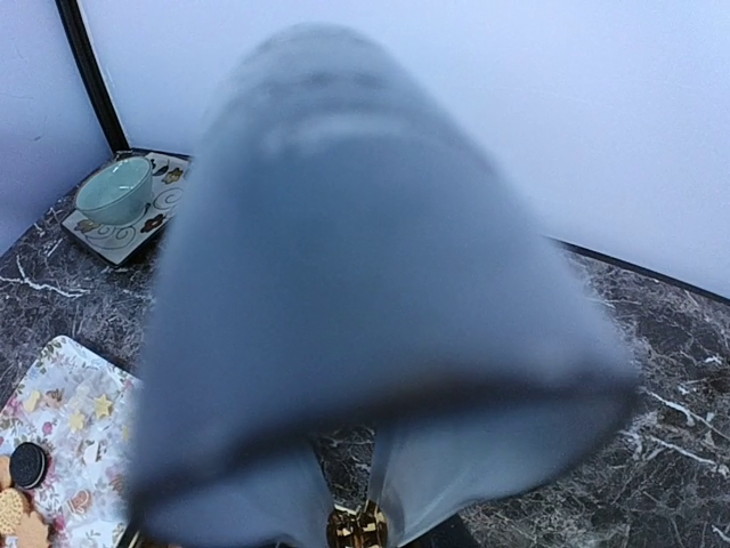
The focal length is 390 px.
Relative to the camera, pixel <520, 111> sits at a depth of 35.7 centimeters.
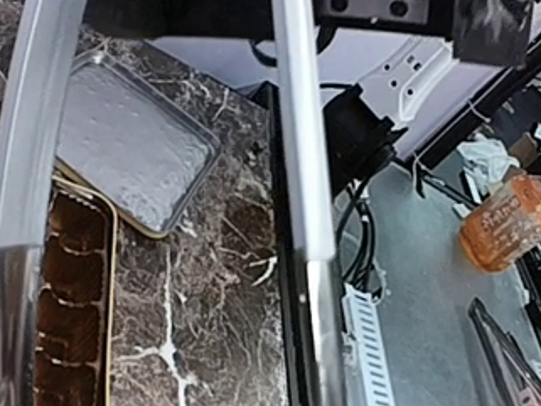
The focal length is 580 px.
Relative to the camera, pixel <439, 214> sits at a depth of 88.6 centimeters.
